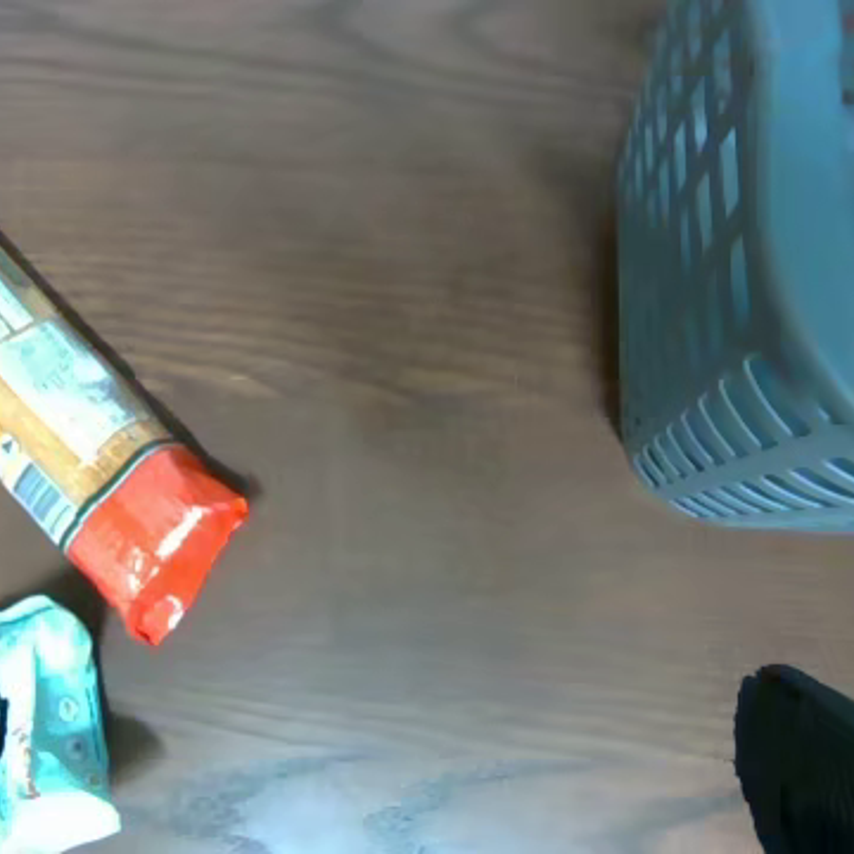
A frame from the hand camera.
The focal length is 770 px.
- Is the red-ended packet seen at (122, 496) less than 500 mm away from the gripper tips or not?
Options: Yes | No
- Yes
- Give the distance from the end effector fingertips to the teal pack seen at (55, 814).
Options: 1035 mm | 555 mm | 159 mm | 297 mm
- 297 mm
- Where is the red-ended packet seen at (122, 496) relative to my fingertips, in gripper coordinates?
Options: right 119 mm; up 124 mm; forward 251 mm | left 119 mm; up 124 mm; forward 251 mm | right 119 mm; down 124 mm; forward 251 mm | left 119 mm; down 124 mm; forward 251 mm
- left 119 mm; down 124 mm; forward 251 mm
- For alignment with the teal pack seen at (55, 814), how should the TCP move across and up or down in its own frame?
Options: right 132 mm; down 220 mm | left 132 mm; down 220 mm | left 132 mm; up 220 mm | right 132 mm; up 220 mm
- left 132 mm; down 220 mm
